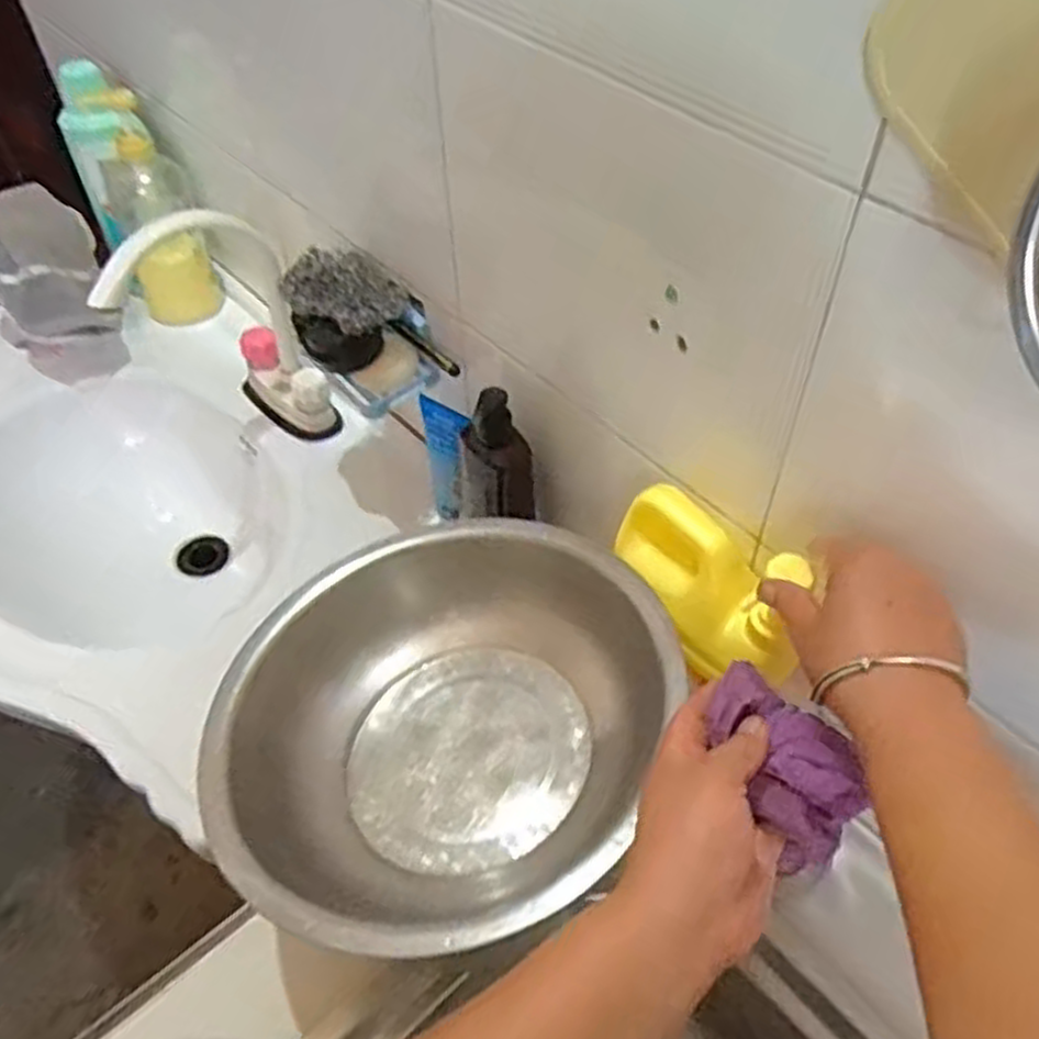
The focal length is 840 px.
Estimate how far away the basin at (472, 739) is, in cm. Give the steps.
Edges: (215, 693), (690, 693)
Actual size ≈ 29.9 cm
Size in the image = 690 - 215 = 475 px
Distance = focal length · actual size / size in the image = 840 · 29.9 / 475 = 52.9 cm
